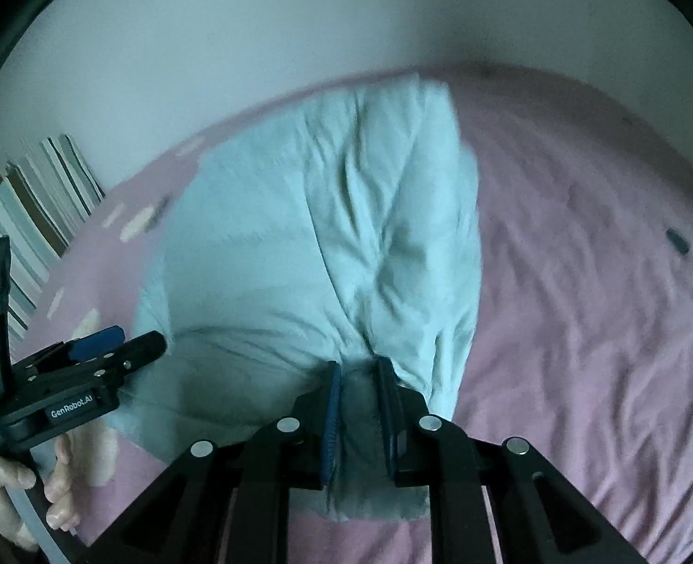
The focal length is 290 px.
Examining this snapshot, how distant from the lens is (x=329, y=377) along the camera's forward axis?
0.104 metres

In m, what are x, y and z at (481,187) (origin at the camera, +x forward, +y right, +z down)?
(0.234, 0.123, -0.089)

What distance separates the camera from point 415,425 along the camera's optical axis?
7.3cm

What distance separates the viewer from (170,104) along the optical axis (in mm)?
642

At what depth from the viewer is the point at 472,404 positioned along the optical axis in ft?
0.436

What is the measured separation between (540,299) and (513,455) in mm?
132

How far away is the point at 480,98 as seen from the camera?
38.1 centimetres

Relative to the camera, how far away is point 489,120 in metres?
0.323

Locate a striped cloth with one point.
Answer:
(38, 209)

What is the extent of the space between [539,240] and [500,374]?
114 millimetres

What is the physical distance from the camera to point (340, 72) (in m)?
0.617

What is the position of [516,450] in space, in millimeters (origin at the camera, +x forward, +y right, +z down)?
(58, 47, 45)

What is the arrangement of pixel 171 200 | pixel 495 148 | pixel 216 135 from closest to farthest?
pixel 495 148, pixel 171 200, pixel 216 135

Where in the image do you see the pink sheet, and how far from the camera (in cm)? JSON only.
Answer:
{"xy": [589, 289], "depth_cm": 14.6}

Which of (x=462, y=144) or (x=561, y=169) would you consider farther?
(x=462, y=144)

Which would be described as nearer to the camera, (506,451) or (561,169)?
(506,451)

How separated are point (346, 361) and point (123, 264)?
0.467m

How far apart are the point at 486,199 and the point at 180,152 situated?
795 mm

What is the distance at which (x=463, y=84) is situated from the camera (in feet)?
1.440
